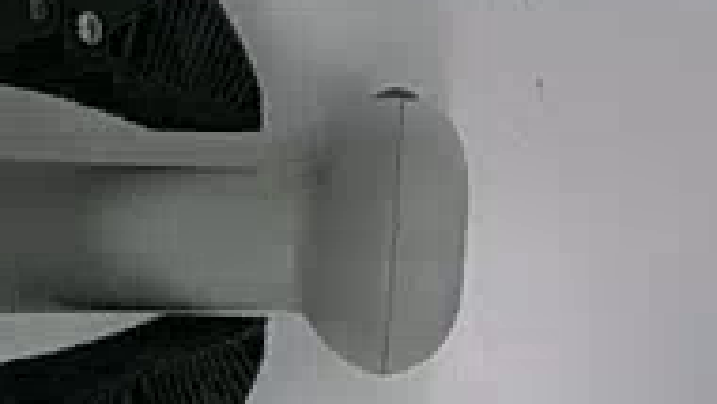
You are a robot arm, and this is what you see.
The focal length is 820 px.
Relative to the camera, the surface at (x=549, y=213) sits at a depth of 28.4 centimeters.
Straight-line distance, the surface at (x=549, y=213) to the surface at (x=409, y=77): 7.3 centimeters.
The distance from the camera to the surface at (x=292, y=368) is 24.8 centimeters.
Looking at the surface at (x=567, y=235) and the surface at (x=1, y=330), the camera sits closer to the surface at (x=1, y=330).
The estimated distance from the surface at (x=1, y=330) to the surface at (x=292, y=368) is 7.5 centimeters.
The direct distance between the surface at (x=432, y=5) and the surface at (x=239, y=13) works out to 5.9 centimeters.
